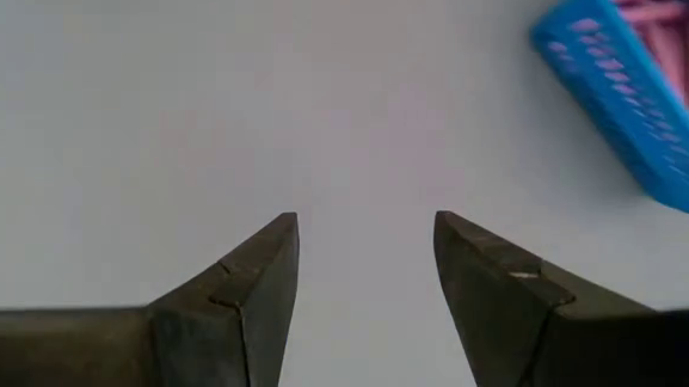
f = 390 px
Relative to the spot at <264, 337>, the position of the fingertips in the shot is higher.
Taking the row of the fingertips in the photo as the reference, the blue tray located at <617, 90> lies above it.
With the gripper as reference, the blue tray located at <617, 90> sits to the right.
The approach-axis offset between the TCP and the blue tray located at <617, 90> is 8 cm.
